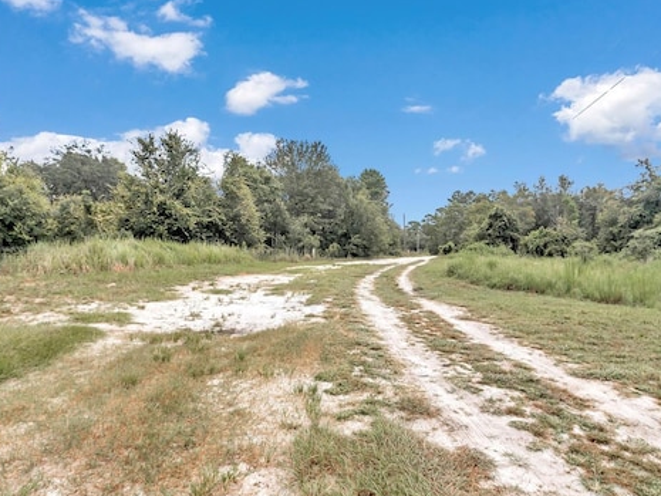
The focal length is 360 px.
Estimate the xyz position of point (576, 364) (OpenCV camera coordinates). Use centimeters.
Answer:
(284, 134, 404)

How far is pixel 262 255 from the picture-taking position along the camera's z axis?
25262 millimetres

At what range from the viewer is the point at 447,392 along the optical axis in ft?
10.8

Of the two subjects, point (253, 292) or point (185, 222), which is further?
point (185, 222)

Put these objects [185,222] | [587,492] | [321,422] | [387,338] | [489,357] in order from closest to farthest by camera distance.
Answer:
[587,492], [321,422], [489,357], [387,338], [185,222]

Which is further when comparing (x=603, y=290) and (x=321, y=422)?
(x=603, y=290)

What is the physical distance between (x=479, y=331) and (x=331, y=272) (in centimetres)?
1123

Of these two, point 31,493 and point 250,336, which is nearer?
point 31,493

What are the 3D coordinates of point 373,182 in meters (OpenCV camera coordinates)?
(7.45, -11.34, 61.26)

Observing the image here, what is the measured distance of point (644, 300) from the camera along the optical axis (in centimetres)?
804

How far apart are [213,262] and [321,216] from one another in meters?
22.1

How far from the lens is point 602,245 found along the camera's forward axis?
82.5 feet

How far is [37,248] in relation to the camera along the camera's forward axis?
12.9 metres

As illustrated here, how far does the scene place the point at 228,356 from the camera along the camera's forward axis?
174 inches

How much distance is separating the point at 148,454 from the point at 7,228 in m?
18.7

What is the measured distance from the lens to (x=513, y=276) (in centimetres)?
1164

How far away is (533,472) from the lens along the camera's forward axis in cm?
208

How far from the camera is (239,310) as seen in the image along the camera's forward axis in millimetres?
7531

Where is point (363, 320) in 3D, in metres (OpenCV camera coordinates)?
(0.60, 1.31, 6.47)

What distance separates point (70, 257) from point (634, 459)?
14.8 metres

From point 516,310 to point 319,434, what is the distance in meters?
6.20

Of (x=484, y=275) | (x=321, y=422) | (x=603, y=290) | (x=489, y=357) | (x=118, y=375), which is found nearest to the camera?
(x=321, y=422)

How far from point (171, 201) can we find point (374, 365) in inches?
688
